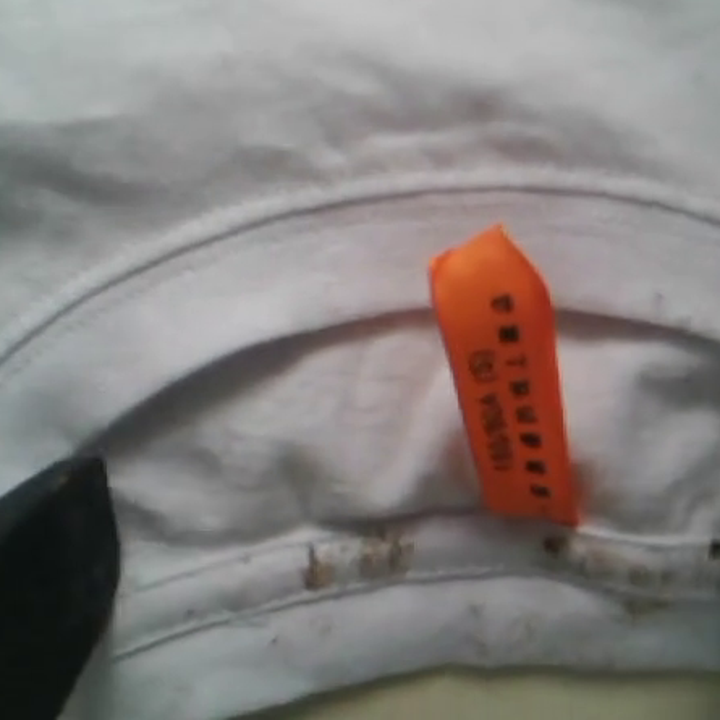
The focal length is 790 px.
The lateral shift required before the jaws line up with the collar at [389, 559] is 0.006 m left.
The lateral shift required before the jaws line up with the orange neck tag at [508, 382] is 0.010 m right.
